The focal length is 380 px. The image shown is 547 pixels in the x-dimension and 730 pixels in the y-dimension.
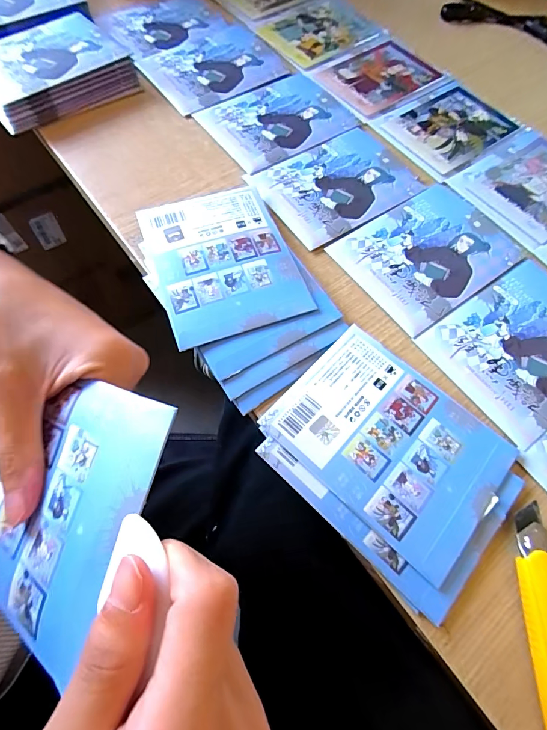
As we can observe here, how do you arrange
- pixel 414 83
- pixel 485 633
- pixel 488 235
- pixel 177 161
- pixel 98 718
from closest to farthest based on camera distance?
pixel 98 718 → pixel 485 633 → pixel 488 235 → pixel 177 161 → pixel 414 83

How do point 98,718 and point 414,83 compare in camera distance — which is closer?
point 98,718

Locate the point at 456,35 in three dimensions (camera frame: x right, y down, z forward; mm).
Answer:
(228, -411, 475)

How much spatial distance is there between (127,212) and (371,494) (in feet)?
1.009

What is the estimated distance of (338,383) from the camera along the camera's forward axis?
0.883 feet

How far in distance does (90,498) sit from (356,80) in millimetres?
488

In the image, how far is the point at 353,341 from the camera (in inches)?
11.28

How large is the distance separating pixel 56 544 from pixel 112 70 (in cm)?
45.2

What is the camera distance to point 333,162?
37.2 centimetres

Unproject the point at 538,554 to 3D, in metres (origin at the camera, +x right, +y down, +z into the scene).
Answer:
(0.155, 0.111, 0.224)

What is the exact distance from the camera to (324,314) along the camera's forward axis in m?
0.295

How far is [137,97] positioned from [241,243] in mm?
243

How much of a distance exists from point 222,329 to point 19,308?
0.129 meters

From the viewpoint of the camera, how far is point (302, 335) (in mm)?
288

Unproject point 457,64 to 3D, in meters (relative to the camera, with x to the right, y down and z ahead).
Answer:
(0.221, -0.360, 0.458)

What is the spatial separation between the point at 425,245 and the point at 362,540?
24.6cm

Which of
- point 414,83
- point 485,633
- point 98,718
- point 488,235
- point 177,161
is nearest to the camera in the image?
point 98,718

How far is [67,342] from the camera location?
0.182m

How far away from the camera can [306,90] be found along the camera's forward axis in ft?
1.362

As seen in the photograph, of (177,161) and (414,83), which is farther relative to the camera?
(414,83)

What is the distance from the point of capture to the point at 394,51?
1.469ft

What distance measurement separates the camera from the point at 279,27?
1.514ft

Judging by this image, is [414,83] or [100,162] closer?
[100,162]
